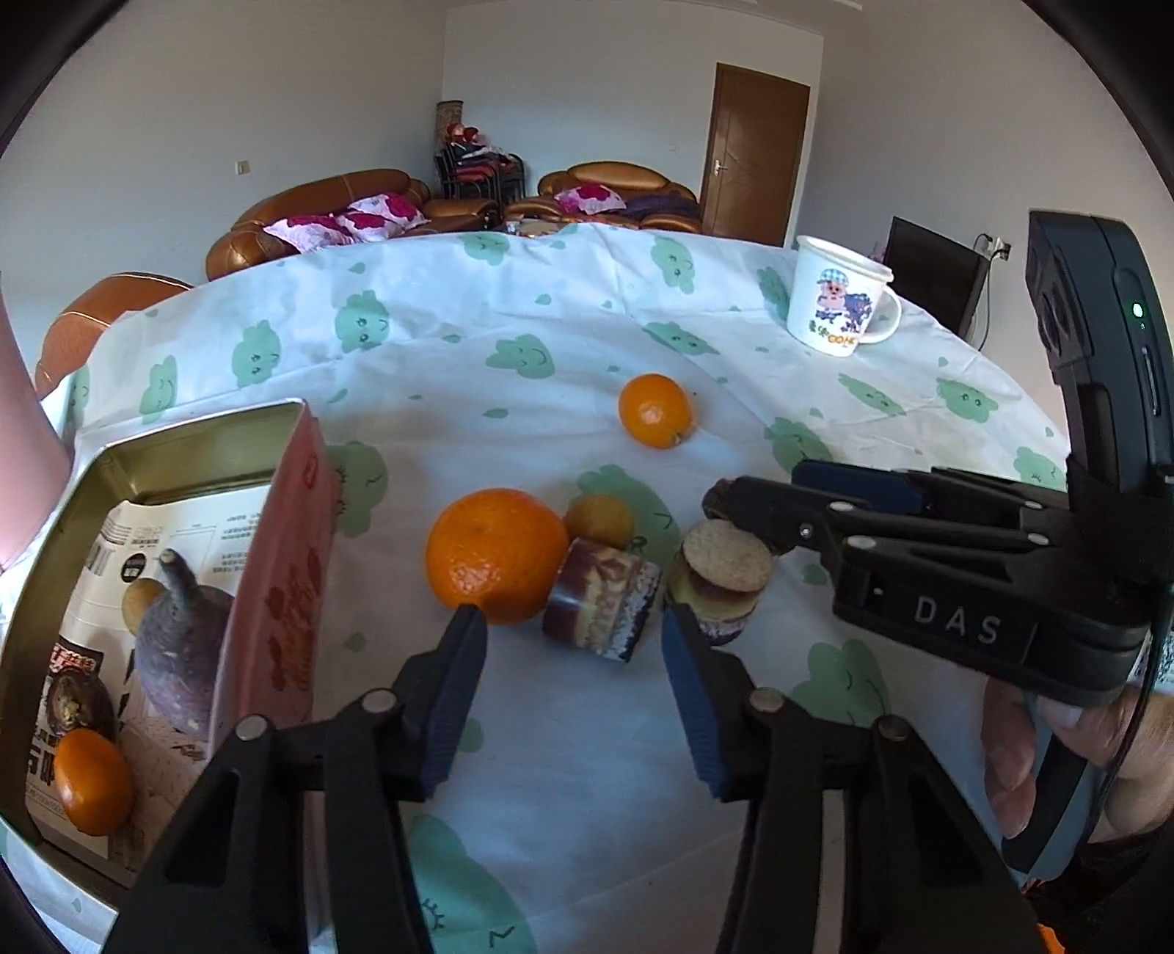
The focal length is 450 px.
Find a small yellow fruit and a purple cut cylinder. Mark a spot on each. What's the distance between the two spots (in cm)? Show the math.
Small yellow fruit: pixel (599, 519), depth ≈ 16.0 cm
Purple cut cylinder: pixel (602, 606), depth ≈ 12.4 cm
Difference in the image plane ≈ 2.3 cm
Depth difference = 16.0 − 12.4 = 3.6 cm
Straight-line distance = √(difference in the image plane² + depth difference²) = √(2.3² + 3.6²) = 4.3 cm
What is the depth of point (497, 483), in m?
0.197
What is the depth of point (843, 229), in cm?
262.6
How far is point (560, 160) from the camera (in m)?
3.275
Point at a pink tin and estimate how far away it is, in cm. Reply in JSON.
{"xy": [283, 588], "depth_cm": 11.7}
